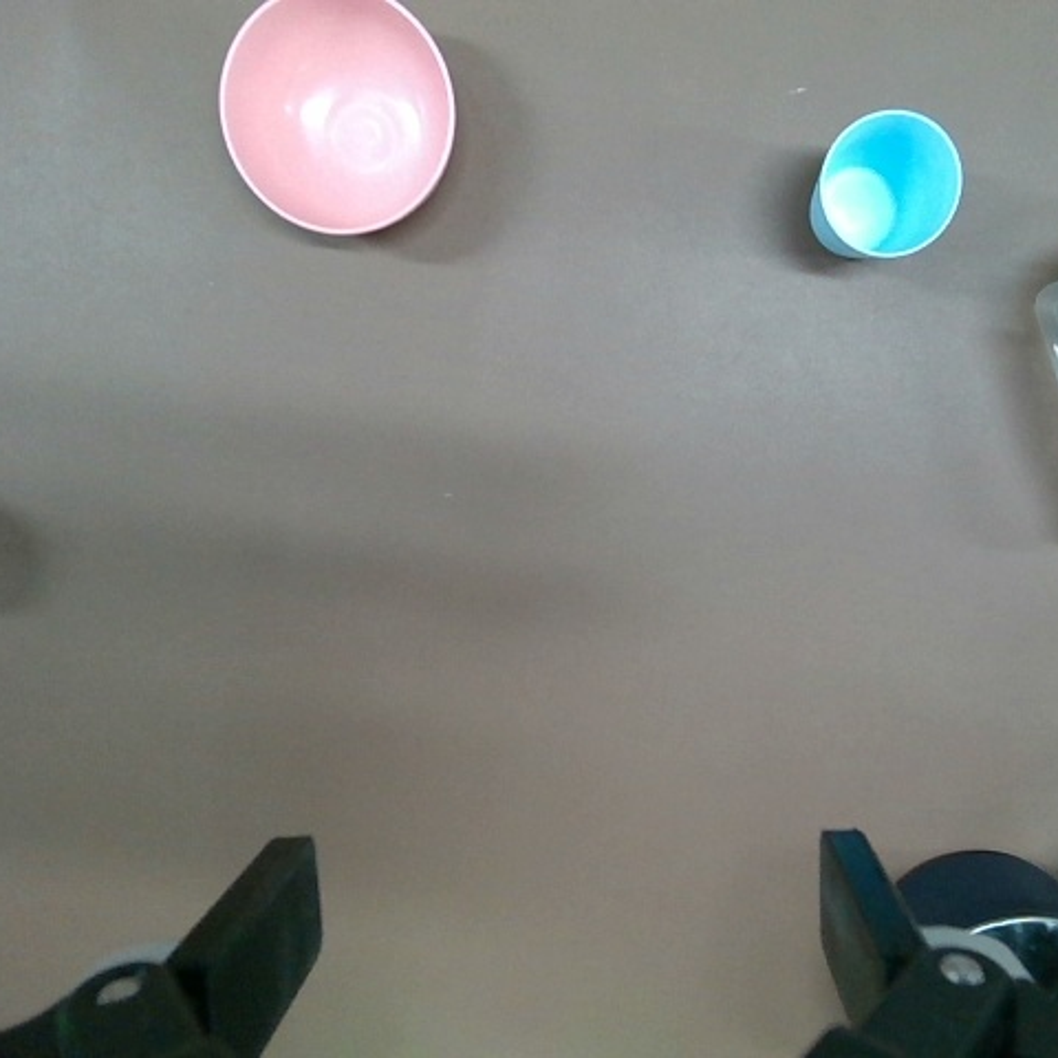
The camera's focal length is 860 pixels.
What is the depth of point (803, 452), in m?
0.565
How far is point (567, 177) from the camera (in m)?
0.534
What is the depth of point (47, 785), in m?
0.619
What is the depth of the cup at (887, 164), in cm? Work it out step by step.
Physical size ≈ 8.2 cm
Edges: (887, 111), (887, 256)
Size in the image = 256 − 111 = 145 px
Depth = focal length × physical size / size in the image = 860 × 8.2 / 145 = 48.6 cm
